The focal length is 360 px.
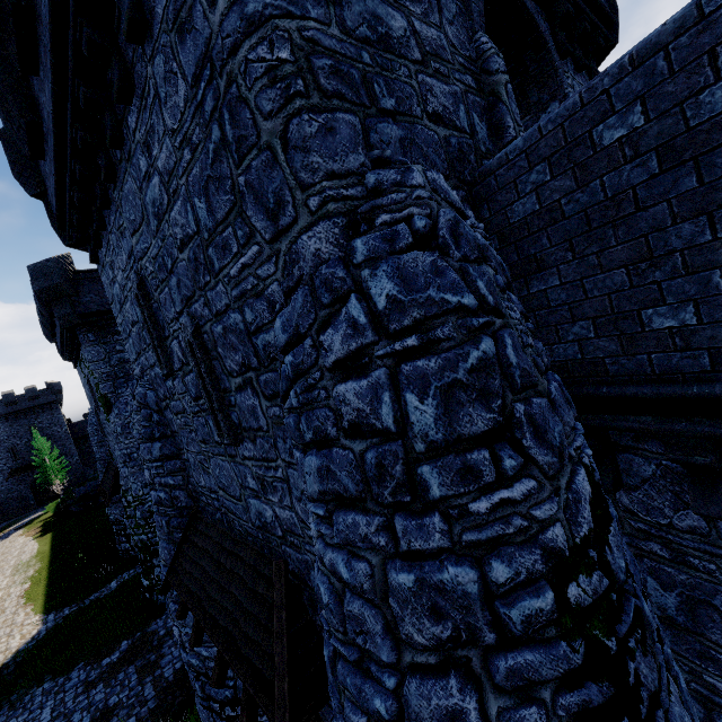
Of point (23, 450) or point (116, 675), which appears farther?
point (23, 450)

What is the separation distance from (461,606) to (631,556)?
2.23 meters

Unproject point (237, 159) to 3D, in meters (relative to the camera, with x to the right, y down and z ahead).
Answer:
(-1.17, -1.91, 3.42)

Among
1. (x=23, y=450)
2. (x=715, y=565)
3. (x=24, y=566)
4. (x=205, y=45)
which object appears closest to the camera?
(x=205, y=45)

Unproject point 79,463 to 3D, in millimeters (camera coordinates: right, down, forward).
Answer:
(-43931, 15935, 56344)

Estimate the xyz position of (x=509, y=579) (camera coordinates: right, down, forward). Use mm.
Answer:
(972, 1430, 2365)

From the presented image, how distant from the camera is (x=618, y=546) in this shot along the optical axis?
2918 millimetres

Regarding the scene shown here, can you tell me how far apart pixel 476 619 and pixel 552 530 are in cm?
78

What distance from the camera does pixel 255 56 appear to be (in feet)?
9.43

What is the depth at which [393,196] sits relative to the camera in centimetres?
290

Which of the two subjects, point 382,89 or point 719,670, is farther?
point 719,670

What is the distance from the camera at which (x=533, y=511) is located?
2432mm

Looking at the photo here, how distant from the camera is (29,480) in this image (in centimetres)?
5250

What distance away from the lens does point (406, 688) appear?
2.65m

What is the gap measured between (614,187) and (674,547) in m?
3.69

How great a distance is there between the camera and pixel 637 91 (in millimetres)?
2574

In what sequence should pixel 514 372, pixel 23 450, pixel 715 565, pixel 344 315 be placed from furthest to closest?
pixel 23 450
pixel 715 565
pixel 344 315
pixel 514 372

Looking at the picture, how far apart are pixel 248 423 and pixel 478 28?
6024 mm

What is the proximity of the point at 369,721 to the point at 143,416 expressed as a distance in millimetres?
8197

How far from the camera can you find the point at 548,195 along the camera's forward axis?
334cm

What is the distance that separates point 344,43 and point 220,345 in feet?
11.8

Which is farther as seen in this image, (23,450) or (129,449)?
(23,450)

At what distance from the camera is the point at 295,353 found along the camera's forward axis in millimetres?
3129
